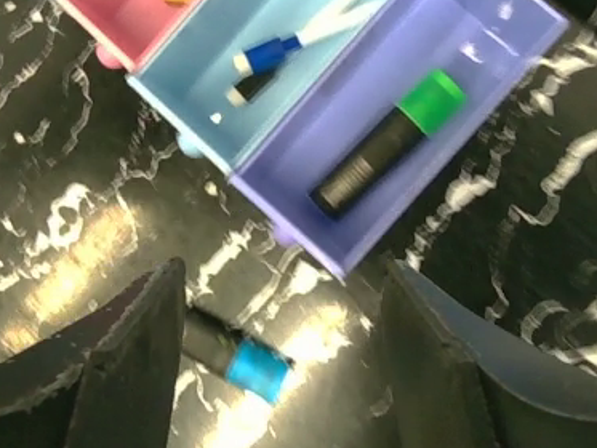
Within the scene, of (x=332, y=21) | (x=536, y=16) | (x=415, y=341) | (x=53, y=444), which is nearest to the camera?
(x=53, y=444)

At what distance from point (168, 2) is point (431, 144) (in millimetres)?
185

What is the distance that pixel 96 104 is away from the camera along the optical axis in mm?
403

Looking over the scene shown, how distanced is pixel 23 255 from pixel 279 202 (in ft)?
0.612

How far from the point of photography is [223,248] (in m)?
0.393

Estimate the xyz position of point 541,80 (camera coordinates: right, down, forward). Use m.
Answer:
(0.144, -0.085, 0.369)

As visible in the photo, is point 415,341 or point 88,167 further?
point 88,167

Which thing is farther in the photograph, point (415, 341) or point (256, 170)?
point (256, 170)

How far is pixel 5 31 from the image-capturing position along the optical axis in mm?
411

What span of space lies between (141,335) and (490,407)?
60 millimetres

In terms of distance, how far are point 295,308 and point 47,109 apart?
0.209 meters

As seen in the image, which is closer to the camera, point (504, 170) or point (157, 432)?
point (157, 432)

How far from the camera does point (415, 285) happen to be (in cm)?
12.4

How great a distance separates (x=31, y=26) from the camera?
0.409m

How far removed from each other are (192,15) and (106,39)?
0.047 metres

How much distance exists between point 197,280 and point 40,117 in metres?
0.152

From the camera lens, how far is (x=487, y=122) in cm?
37.3

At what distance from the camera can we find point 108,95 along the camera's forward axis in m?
0.402

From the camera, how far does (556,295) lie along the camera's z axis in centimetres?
36.8

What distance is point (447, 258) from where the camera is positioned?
0.376 meters

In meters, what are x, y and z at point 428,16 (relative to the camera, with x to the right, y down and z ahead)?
(0.078, -0.125, 0.372)

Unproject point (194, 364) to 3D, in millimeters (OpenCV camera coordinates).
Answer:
(-65, 87, 395)

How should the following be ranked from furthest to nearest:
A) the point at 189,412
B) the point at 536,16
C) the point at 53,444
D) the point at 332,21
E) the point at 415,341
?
the point at 189,412, the point at 332,21, the point at 536,16, the point at 415,341, the point at 53,444
